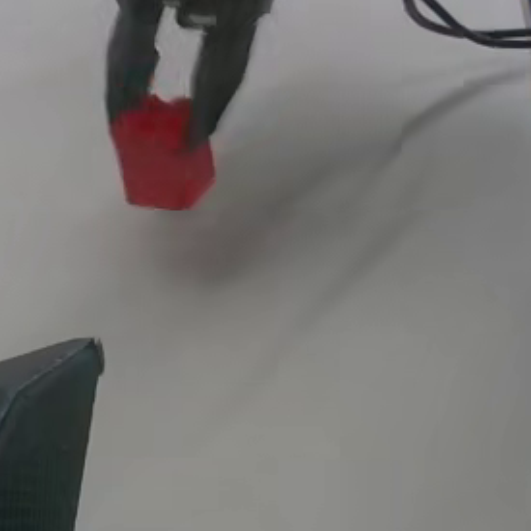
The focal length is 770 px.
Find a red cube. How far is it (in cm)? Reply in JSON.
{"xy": [165, 155], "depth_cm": 32.9}
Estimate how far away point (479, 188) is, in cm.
37.7
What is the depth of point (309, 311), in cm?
32.7
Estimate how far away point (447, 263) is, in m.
0.345
